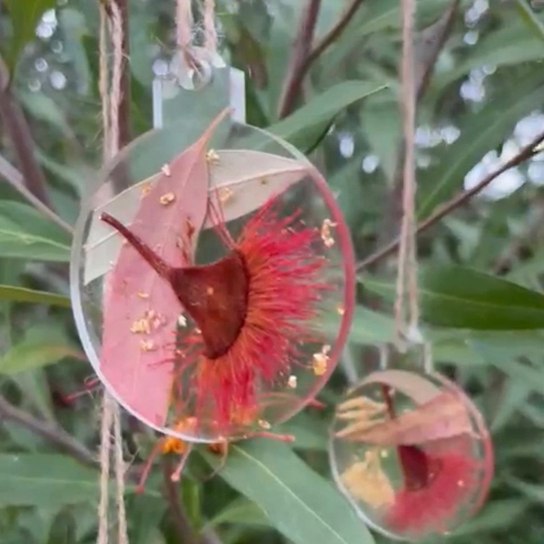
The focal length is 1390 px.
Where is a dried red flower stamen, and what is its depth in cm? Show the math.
Position in the image: (243, 311)
Edge pixels: (198, 418), (275, 201)
Apparent span = √((275 - 198)² + (418 - 201)²) = 230 px
True span ≈ 5.4 cm
Distance from the camera = focal length · true span / apparent span = 1390 · 5.4 / 230 = 32.6 cm
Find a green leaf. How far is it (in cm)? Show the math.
Position in the image: (322, 111)
Edge pixels: (281, 136), (380, 83)
Apparent span = √((380 - 281)² + (136 - 83)²) = 112 px
True span ≈ 3.3 cm
Distance from the camera = focal length · true span / apparent span = 1390 · 3.3 / 112 = 41.0 cm
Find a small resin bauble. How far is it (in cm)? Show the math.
Position in the image: (213, 280)
Edge pixels: (204, 122), (218, 441)
Apparent span = √((218 - 204)² + (441 - 122)²) = 319 px
True span ≈ 7.5 cm
Distance from the camera = focal length · true span / apparent span = 1390 · 7.5 / 319 = 32.7 cm
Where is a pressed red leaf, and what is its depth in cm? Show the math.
Position in the image: (146, 290)
Edge pixels: (126, 403), (224, 111)
Apparent span = √((224 - 126)² + (403 - 111)²) = 308 px
True span ≈ 7.2 cm
Distance from the camera = focal length · true span / apparent span = 1390 · 7.2 / 308 = 32.5 cm
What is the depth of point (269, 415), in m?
0.348
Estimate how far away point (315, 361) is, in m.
0.338
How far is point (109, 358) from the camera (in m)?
0.326
